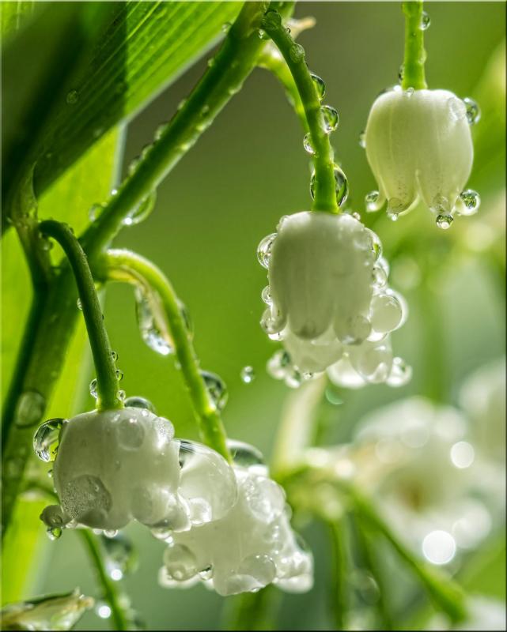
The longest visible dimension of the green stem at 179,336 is 11 millimeters.
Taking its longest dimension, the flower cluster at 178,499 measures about 13 millimeters.
